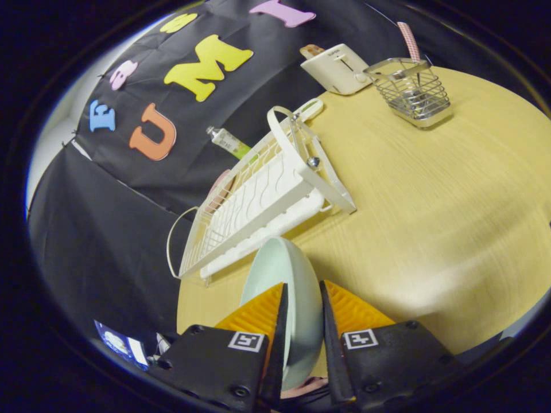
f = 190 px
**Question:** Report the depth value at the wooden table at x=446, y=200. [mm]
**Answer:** ~105 millimeters

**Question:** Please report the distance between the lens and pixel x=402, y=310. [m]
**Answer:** ~0.088 meters

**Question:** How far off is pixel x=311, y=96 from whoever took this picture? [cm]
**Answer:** ~63.3 centimeters

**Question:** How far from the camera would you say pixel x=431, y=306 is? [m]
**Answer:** ~0.071 meters

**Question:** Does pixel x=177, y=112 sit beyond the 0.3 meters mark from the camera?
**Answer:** Yes

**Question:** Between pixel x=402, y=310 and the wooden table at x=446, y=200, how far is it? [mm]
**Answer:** ~110 millimeters

